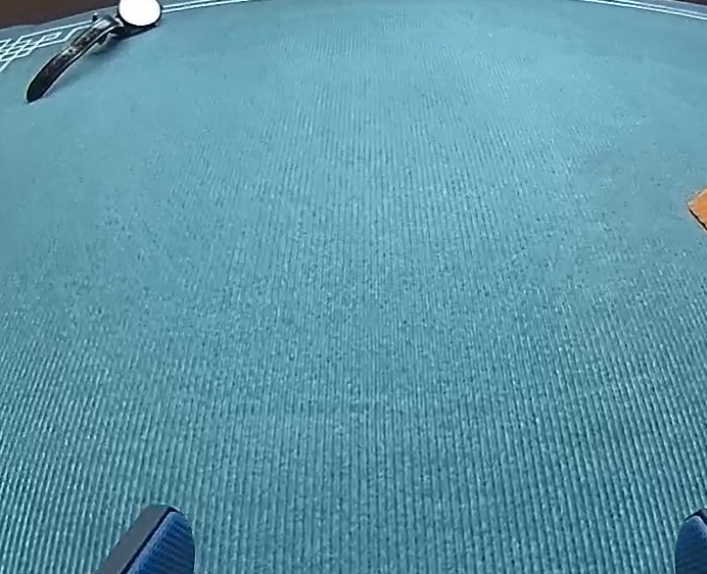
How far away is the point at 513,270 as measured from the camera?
0.679 ft

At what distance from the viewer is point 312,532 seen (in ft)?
0.474

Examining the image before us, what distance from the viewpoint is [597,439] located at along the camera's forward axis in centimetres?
15.8

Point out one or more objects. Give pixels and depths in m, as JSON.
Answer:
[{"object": "wristwatch", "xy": [102, 30], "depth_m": 0.360}]

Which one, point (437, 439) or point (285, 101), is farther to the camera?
point (285, 101)

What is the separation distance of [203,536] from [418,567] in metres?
0.053

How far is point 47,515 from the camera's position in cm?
14.8

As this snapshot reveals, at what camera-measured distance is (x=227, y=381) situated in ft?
0.586

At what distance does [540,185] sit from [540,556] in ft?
0.502

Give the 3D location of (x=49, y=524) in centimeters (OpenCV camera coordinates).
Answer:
(-8.4, 6.1, 14.7)

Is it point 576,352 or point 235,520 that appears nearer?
point 235,520

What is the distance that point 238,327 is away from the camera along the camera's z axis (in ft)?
0.634

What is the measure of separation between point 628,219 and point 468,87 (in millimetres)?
119

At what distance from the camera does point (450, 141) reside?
26.6 centimetres

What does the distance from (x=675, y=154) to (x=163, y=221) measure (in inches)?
8.92

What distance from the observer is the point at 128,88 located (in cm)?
32.7

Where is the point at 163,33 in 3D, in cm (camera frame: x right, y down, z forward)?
(-13.1, -17.1, 38.7)

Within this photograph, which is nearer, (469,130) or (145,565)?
(145,565)
